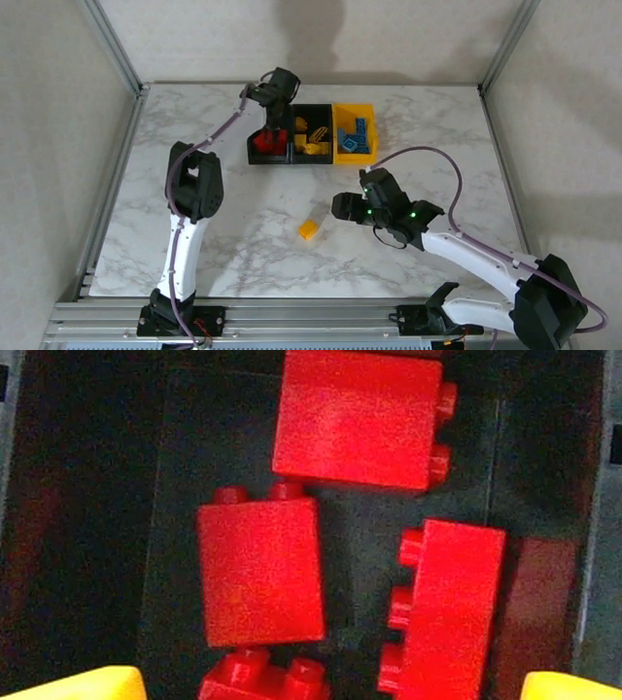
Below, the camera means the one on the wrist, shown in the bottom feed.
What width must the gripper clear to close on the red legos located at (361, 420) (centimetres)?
Close to 3.8 centimetres.
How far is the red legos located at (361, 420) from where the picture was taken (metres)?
Roughly 0.150 metres from the viewpoint.
